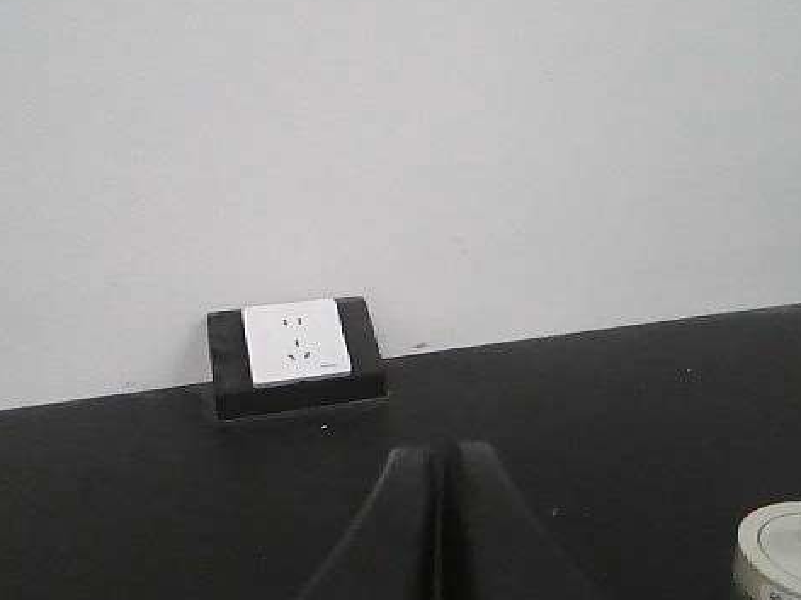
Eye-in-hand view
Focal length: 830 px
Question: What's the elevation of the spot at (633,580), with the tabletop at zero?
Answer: 0.0 centimeters

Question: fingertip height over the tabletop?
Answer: 25.0 centimeters

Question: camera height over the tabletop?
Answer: 31.5 centimeters

